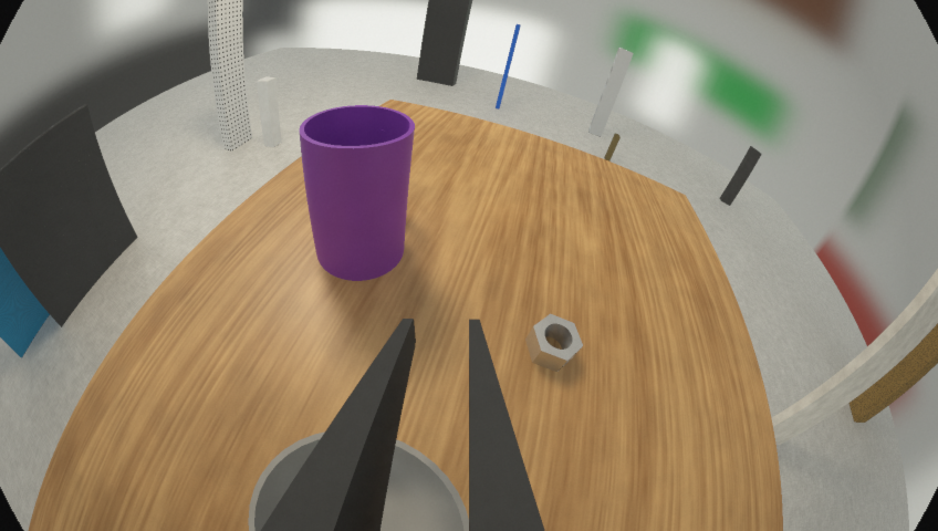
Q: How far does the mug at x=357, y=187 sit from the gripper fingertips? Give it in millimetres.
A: 100
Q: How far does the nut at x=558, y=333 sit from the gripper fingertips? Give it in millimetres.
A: 124
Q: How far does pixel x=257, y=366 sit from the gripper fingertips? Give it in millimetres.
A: 133
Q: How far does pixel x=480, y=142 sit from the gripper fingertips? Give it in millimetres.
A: 372
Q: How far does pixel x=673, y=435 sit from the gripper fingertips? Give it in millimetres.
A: 194
